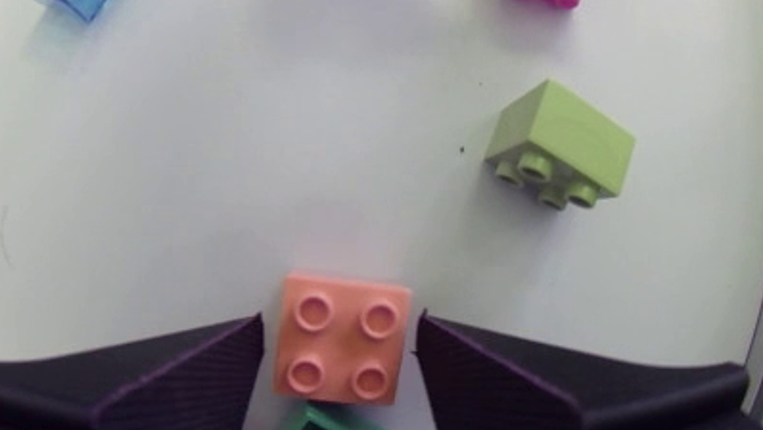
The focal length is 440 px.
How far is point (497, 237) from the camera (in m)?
0.126
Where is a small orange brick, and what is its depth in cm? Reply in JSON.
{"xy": [342, 313], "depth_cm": 10.2}
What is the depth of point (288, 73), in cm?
12.6
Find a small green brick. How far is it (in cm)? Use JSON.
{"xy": [558, 146], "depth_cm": 9.5}
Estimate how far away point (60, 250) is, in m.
0.121
